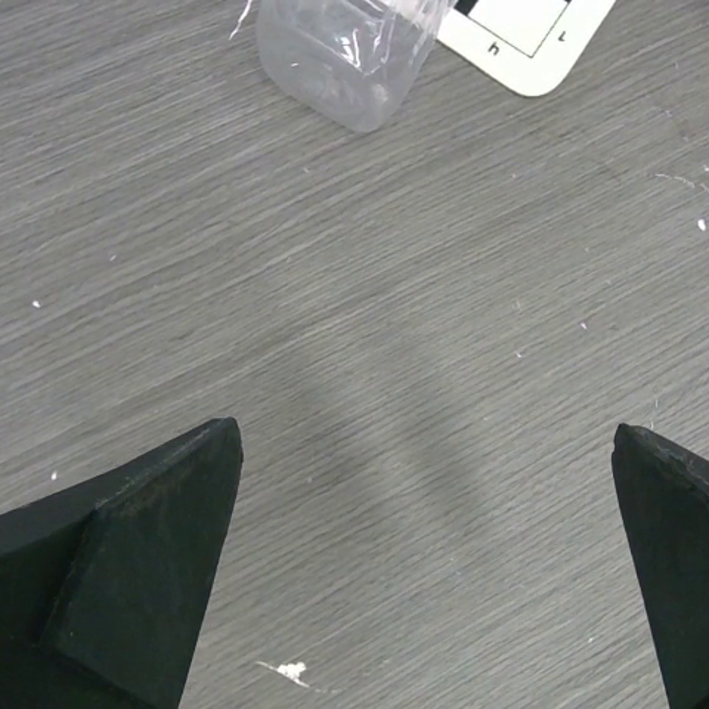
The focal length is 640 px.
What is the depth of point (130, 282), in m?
0.275
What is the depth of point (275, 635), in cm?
26.6
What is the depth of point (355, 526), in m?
0.275
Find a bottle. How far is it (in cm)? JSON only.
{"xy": [341, 48], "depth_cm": 26.7}
